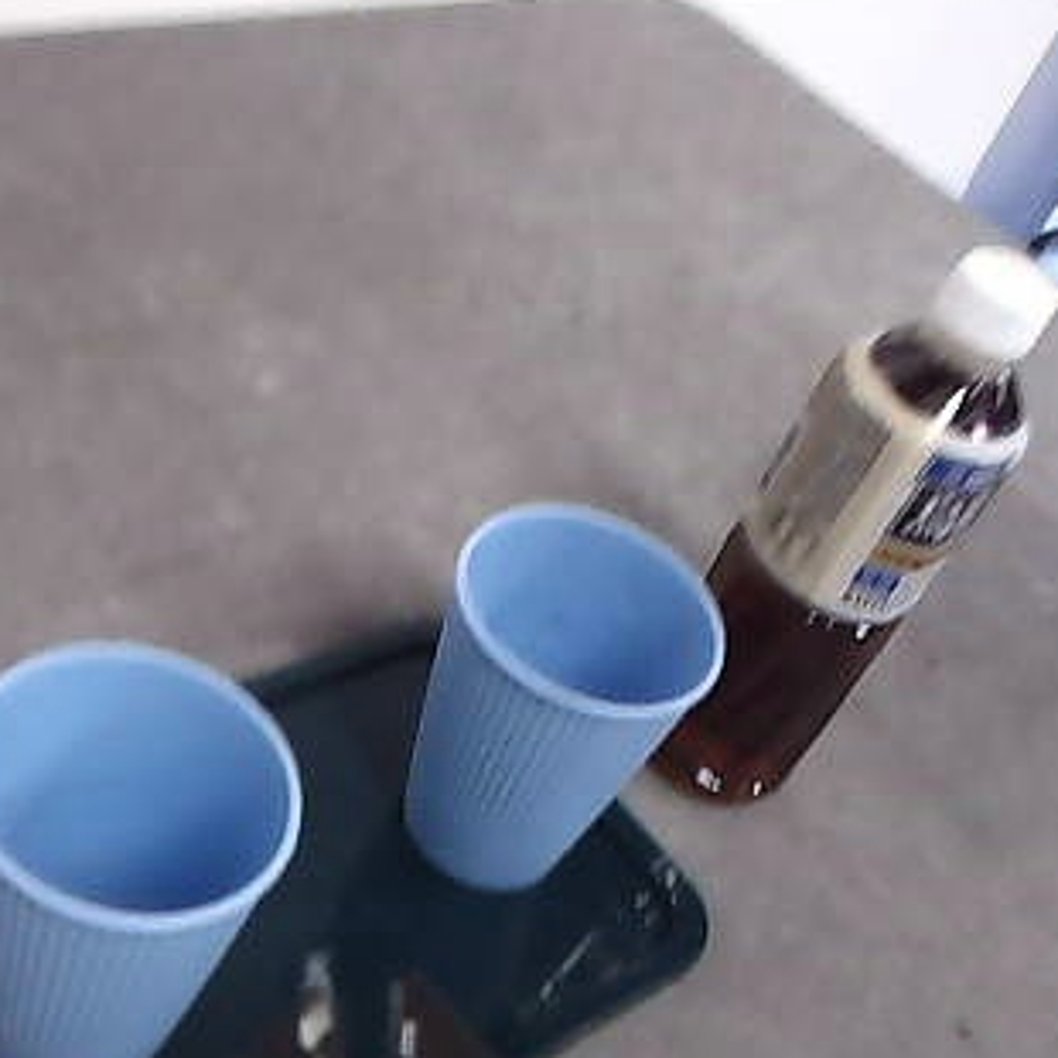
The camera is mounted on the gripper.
What's the real length of the bottle seen at [909, 435], longest dimension? Use cm.
About 21.9 cm
